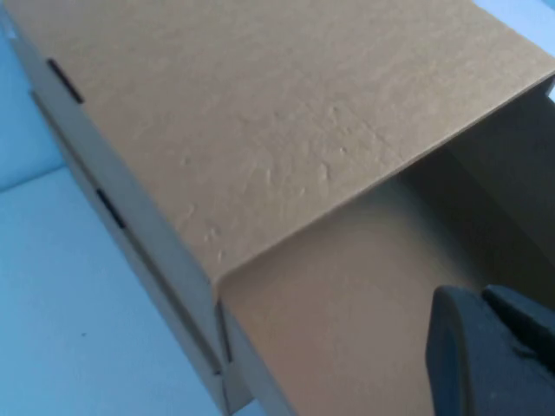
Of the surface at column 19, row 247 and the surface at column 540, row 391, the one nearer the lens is the surface at column 540, row 391.
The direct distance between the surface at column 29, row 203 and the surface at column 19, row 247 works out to 6.0 centimetres.
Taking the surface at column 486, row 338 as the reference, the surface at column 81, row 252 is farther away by 50.0 centimetres.
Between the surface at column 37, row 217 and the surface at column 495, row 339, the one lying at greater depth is the surface at column 37, row 217.
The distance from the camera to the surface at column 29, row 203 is 62.6 centimetres.
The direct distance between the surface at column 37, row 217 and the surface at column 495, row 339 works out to 60.9 centimetres.
